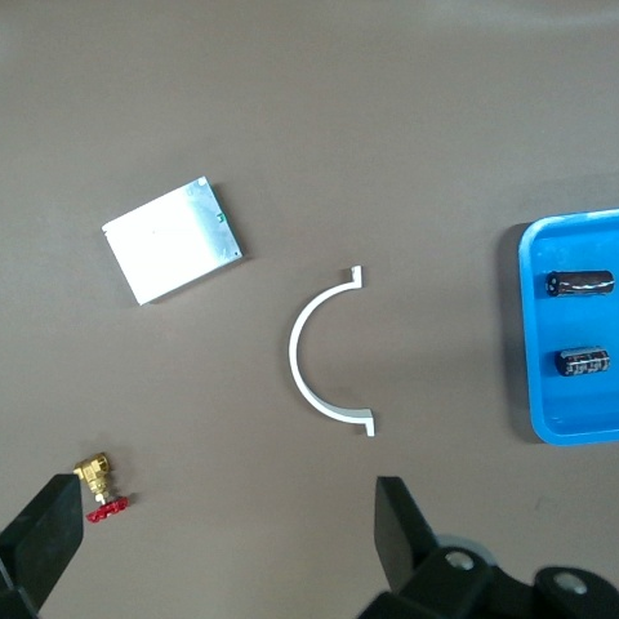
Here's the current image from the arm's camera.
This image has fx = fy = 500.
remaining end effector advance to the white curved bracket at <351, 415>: 416 millimetres.
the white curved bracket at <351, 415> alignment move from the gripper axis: Right by 117 millimetres and down by 93 millimetres.
